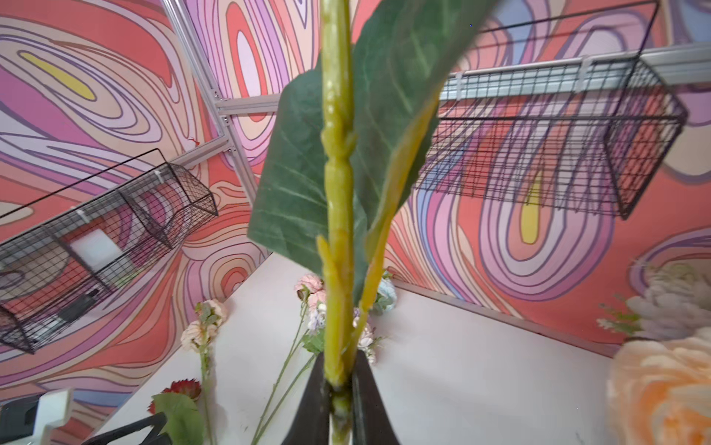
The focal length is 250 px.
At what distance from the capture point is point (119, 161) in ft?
1.797

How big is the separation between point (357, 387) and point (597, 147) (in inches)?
18.56

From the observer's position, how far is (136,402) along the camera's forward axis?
56.4cm

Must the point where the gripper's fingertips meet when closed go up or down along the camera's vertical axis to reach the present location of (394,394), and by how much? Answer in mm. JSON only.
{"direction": "down", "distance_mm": 255}

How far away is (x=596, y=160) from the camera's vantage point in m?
0.356

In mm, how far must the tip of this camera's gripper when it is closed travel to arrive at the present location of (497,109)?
436

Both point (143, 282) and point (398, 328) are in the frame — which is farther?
point (143, 282)

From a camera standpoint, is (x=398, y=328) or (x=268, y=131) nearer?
(x=398, y=328)

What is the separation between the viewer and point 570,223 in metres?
0.413

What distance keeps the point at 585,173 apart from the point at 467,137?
0.172m

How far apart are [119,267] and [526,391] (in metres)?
0.747

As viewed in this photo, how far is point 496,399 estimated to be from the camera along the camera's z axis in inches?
17.10

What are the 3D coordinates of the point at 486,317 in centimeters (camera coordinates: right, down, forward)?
(32.4, 19.9, 55.3)

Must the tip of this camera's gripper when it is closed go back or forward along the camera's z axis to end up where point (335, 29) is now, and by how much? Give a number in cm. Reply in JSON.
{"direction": "back", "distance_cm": 4.1}

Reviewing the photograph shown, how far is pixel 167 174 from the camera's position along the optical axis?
1.987 ft

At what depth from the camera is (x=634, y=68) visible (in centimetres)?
26.4

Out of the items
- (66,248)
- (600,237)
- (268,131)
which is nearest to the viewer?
(600,237)

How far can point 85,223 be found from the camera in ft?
1.628

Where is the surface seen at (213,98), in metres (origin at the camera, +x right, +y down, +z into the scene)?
(-0.345, -0.312, 0.674)

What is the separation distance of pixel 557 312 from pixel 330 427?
634 mm

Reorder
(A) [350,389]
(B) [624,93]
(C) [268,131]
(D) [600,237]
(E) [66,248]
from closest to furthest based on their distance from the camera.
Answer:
(A) [350,389]
(B) [624,93]
(D) [600,237]
(E) [66,248]
(C) [268,131]

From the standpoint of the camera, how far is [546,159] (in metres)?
0.387

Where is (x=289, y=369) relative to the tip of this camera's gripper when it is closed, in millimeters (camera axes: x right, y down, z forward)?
(-113, 255, 455)

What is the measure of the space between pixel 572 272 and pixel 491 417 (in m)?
0.278

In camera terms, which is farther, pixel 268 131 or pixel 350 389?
pixel 268 131

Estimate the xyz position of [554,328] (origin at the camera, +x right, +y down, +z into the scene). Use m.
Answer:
(0.442, 0.206, 0.514)

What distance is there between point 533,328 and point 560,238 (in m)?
0.204
